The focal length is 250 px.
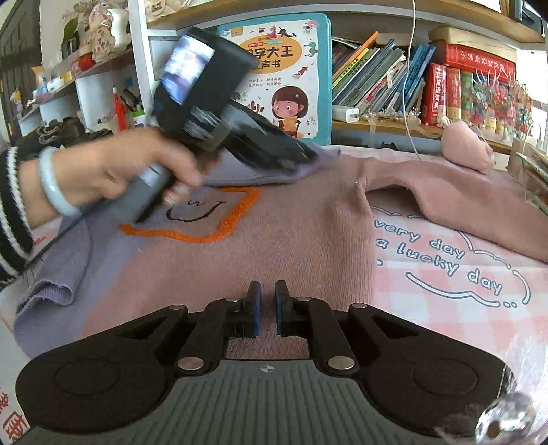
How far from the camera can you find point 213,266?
7.57 inches

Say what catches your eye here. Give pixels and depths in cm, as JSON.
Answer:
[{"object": "bookshelf", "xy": [393, 126], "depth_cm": 41.6}, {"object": "sweater", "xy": [281, 239], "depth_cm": 21.5}, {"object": "cloth", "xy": [445, 308], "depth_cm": 14.2}]

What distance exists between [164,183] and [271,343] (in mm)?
154

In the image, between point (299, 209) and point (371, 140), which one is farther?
point (371, 140)

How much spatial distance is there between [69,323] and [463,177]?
1.428 feet

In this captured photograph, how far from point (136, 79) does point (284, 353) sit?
1.104 meters

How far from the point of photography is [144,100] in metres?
0.527

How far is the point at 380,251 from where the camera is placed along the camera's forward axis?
7.93 inches

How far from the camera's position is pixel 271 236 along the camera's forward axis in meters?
0.220

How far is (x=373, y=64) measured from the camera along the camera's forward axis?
41.5 centimetres

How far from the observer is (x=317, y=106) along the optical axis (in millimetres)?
436

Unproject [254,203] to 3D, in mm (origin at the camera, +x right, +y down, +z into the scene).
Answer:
(-10, -26, 272)

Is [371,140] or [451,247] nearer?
[451,247]

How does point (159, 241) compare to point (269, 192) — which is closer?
point (159, 241)

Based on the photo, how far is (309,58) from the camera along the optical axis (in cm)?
41.0

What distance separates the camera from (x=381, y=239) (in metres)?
0.213

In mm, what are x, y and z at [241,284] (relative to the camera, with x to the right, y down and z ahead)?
(-16, 38, 170)

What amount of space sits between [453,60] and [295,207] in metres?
0.507
